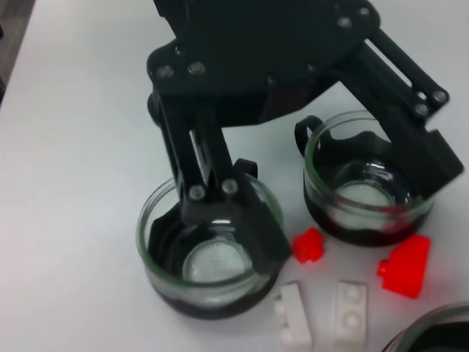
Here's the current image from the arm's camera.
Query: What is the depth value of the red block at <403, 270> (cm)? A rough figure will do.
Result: Roughly 26 cm from the viewpoint.
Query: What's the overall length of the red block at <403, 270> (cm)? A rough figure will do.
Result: Roughly 3 cm.
